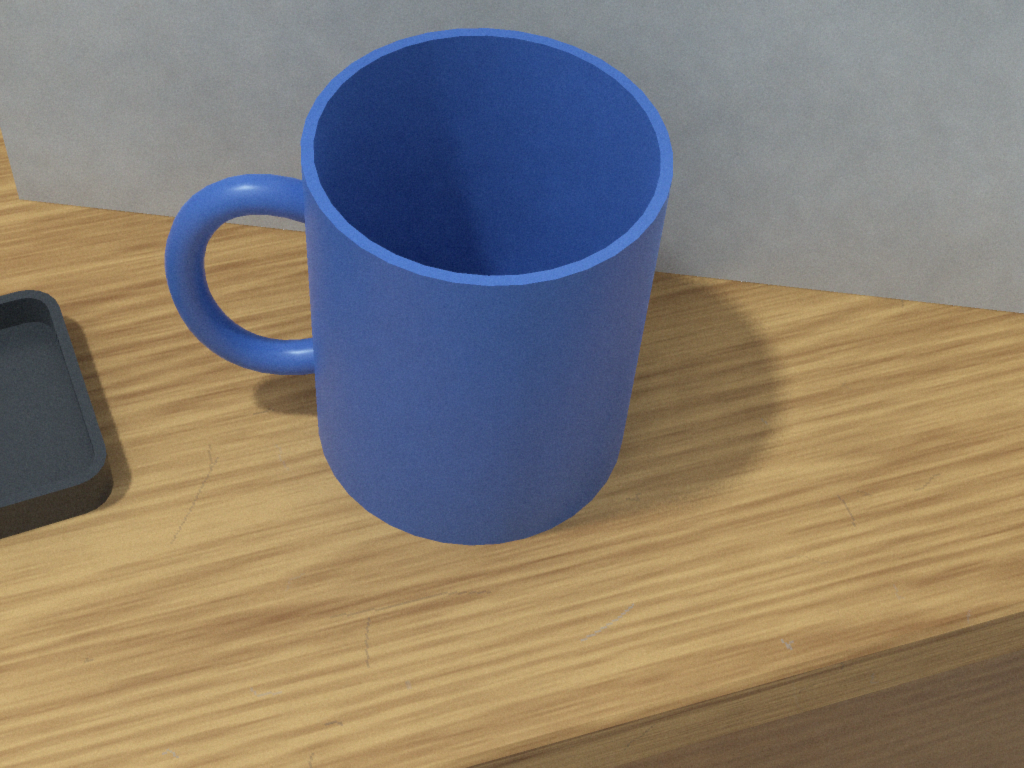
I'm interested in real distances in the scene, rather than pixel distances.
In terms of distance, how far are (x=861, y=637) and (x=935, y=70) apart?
6.00 inches

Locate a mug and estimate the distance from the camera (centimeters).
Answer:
(443, 352), 35.9 centimeters

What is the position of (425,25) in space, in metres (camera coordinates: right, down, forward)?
(-0.023, -0.097, 0.423)

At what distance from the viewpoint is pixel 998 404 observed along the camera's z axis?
463 millimetres

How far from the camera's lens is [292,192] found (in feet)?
1.230

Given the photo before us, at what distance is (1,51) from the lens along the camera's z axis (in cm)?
44.5

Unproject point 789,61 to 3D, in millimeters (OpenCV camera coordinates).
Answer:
(75, -87, 420)

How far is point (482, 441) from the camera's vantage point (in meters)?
0.385

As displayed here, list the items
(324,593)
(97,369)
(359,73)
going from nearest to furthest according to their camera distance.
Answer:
(359,73)
(324,593)
(97,369)

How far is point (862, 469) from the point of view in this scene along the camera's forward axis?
17.54 inches

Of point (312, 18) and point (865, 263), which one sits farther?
point (865, 263)

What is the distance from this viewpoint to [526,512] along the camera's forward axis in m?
0.414

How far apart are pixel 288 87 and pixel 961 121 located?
0.620 feet

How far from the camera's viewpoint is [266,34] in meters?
0.431

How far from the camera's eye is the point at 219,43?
1.426 ft

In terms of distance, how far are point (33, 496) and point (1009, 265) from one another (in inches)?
11.43
